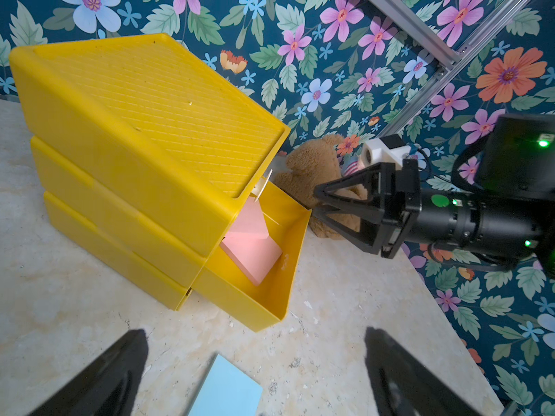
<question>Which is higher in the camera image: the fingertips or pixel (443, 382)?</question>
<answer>the fingertips</answer>
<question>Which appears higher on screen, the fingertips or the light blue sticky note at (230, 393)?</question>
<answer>the fingertips</answer>
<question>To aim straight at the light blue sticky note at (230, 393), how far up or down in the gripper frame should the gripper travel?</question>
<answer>243mm down</answer>
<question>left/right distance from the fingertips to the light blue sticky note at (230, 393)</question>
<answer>37mm to the left</answer>
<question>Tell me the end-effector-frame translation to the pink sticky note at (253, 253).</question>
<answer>9mm to the left, then 118mm down, then 212mm forward</answer>
